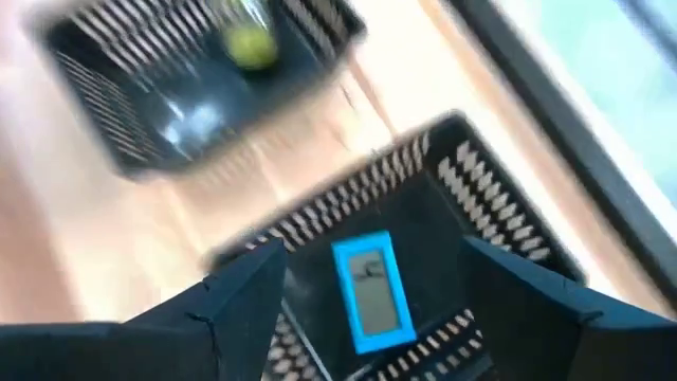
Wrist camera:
How far is the grey display from where the fingertips are, in m? Round it.
approx. 0.10 m
